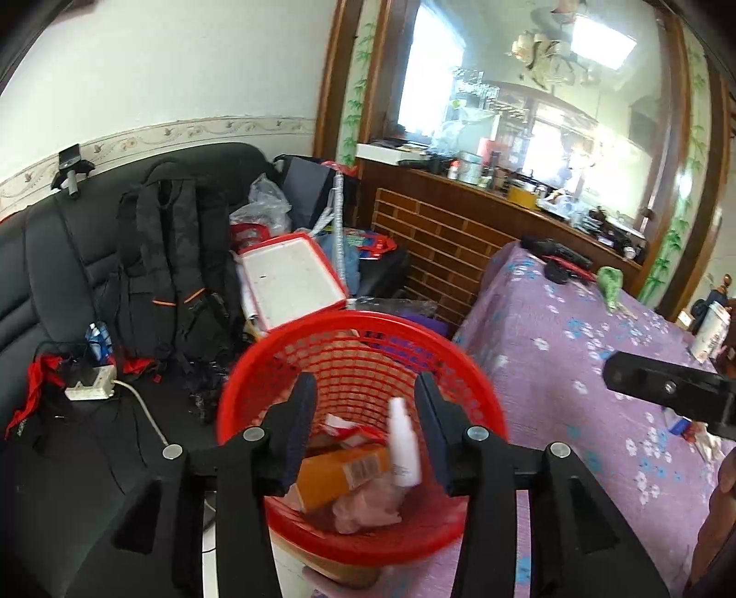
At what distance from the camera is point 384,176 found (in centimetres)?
105.5

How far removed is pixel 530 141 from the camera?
812 millimetres

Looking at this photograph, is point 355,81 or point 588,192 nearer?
point 588,192

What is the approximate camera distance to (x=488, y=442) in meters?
0.069

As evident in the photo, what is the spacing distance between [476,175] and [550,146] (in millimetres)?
342

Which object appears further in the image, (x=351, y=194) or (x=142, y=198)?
(x=351, y=194)

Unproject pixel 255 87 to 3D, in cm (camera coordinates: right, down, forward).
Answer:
(-50.8, -100.2, 93.3)

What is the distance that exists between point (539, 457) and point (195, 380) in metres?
0.683

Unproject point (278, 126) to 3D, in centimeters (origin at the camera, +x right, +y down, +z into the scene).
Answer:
(-44.1, -90.6, 117.1)

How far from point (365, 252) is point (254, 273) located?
39.2 centimetres

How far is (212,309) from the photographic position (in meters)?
0.587

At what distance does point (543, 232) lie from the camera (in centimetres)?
77.4

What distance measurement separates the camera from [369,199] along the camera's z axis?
1149mm

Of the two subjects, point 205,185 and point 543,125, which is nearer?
point 205,185

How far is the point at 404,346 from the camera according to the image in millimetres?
265

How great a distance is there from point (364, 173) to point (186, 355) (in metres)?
0.963

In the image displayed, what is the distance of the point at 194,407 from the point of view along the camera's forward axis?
50.8 cm
